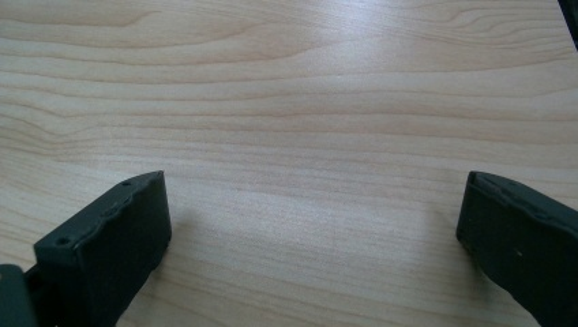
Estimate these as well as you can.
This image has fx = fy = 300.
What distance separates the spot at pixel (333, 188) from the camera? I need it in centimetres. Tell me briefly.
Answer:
Approximately 10.4 centimeters.
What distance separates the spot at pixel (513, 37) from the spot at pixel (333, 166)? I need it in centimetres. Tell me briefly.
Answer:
Roughly 11.3 centimeters in a straight line.
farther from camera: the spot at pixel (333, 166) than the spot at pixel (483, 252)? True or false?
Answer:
True.
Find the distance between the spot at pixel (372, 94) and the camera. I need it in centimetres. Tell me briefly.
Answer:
Around 12.3 centimeters.
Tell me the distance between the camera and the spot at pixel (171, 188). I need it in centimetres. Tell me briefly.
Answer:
Roughly 10.4 centimeters from the viewpoint.
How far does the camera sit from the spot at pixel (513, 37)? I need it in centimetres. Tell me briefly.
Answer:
It's roughly 13.9 centimeters from the lens.
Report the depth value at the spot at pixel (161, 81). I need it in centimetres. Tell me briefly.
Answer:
Its depth is about 12.5 centimeters.
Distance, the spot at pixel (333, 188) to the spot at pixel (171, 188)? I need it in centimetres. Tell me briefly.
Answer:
Approximately 5.7 centimeters.
